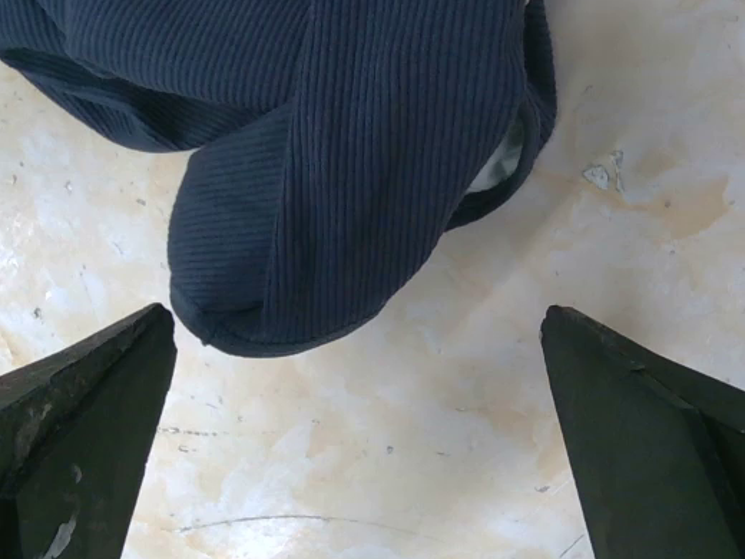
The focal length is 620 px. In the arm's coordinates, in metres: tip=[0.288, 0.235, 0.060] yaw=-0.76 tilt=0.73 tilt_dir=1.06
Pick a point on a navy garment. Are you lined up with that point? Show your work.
Navy garment: at (345, 70)
Going straight down, the gripper lands at: (363, 316)
Offset right in the image ≈ -0.002 m
Offset up in the image ≈ 0.057 m
Image right, in the arm's axes = (cos(yaw), sin(yaw)) = (cos(-0.76), sin(-0.76)) = (0.725, -0.689)
Image up, in the arm's axes = (-sin(yaw), cos(yaw)) = (0.689, 0.725)
Move = offset right × image right + offset up × image up = -0.002 × (0.725, -0.689) + 0.057 × (0.689, 0.725) = (0.038, 0.043) m
New position = tip + move = (0.288, 0.235) + (0.038, 0.043) = (0.326, 0.278) m
Distance to move = √(0.038² + 0.043²) = 0.057 m
Lined up (within 0.02 m)? 0.057 ≥ 0.02, so no
